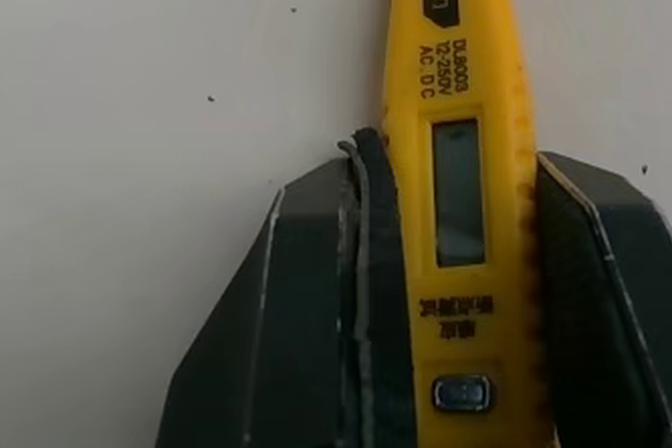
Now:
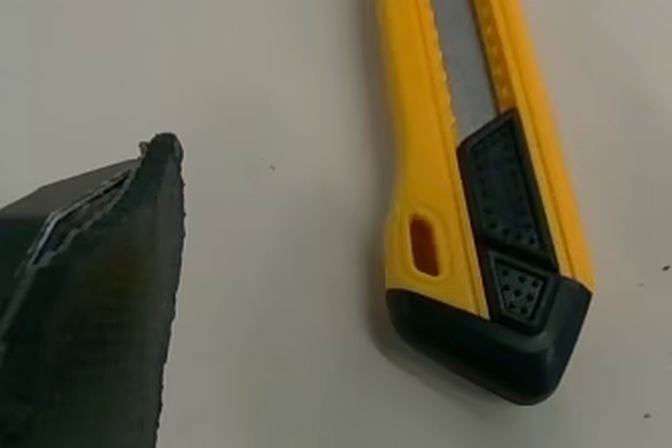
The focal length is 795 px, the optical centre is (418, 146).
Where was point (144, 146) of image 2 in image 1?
on the gripper
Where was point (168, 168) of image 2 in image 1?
on the gripper
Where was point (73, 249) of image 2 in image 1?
on the gripper
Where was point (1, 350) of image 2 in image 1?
on the gripper
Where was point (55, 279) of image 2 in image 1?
on the gripper
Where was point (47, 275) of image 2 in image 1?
on the gripper
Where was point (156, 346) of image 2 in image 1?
on the gripper
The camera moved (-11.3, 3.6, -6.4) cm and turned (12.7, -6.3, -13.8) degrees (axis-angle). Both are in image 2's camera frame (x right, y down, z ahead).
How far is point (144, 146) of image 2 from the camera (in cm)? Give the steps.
In image 1: it moves with the camera, so can't triangulate
Depth: about 9.7 cm
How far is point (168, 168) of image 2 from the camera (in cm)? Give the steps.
In image 1: it moves with the camera, so can't triangulate
Depth: about 9.5 cm
